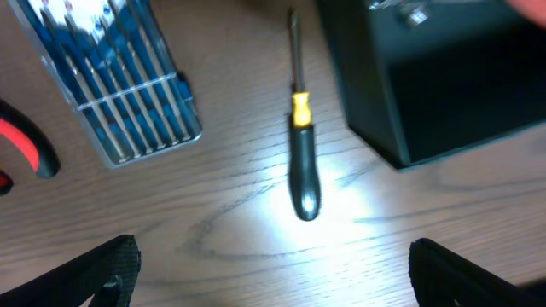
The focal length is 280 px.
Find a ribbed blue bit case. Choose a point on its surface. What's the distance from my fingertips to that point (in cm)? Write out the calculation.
Where the fingertips would meet: pixel (271, 252), depth ≈ 9.5 cm
Ribbed blue bit case: pixel (128, 85), depth ≈ 18.0 cm
Forward = object depth - fingertip depth = 18.0 - 9.5 = 8.5 cm
Right of the fingertips ≈ -9.5 cm
Down from the fingertips ≈ -7.8 cm
Straight-line distance = sqrt(forward^2 + right^2 + down^2) = sqrt(8.5^2 + (-9.5)^2 + (-7.8)^2) = 14.9 cm
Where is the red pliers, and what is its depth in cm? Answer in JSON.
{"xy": [27, 153], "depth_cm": 18.8}
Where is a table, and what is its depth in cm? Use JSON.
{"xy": [213, 226], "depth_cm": 23.2}
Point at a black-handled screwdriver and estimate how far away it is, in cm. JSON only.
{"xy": [300, 158], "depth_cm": 20.1}
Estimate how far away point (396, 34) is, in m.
0.19
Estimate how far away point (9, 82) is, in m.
0.18
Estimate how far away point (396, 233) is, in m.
0.25
